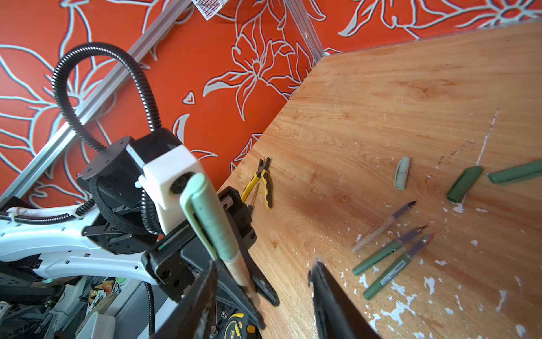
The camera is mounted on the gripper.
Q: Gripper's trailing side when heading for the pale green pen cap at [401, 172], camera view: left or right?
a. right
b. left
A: b
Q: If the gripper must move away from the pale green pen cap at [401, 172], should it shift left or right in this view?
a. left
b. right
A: a
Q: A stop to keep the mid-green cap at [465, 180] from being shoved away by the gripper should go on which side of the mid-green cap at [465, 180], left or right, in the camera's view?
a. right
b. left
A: a
